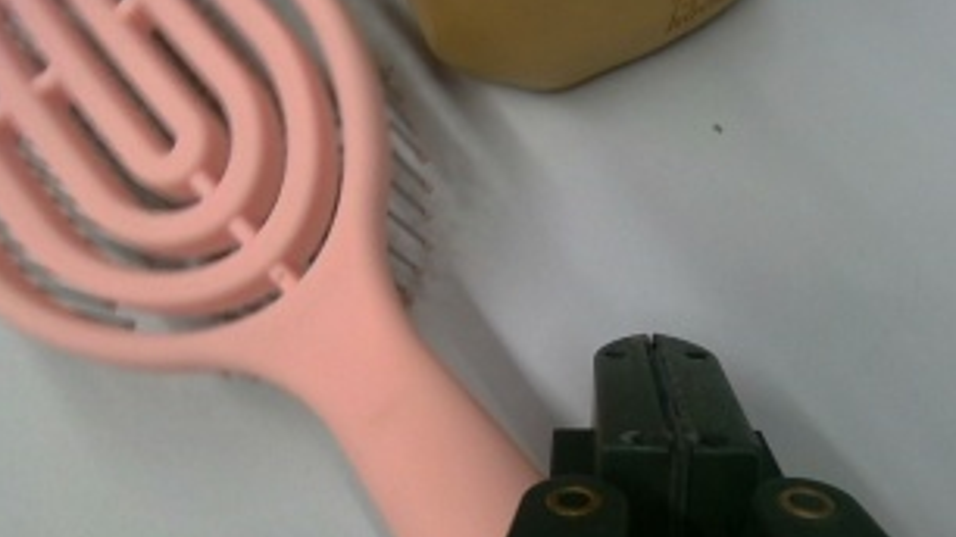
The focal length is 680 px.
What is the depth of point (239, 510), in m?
0.123
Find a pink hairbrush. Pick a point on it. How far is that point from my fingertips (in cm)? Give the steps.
Where the fingertips would meet: at (633, 392), depth ~ 11.2 cm
Pink hairbrush: at (154, 151), depth ~ 10.5 cm
Forward = object depth - fingertip depth = 10.5 - 11.2 = -0.7 cm
Right of the fingertips ~ -7.5 cm
Down from the fingertips ~ -3.8 cm
Distance = sqrt(forward**2 + right**2 + down**2) = sqrt((-0.7)**2 + (-7.5)**2 + (-3.8)**2) = 8.4 cm
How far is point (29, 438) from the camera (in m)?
0.129
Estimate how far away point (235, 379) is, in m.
0.130
